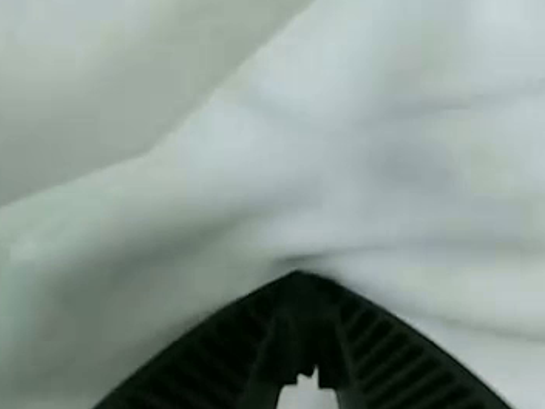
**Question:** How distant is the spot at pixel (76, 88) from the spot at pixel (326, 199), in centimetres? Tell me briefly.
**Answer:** Somewhere around 5.3 centimetres.

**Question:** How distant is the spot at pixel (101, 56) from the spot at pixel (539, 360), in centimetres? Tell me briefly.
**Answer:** Somewhere around 11.4 centimetres.

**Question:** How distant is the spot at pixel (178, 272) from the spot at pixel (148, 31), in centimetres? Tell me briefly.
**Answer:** Somewhere around 5.9 centimetres.

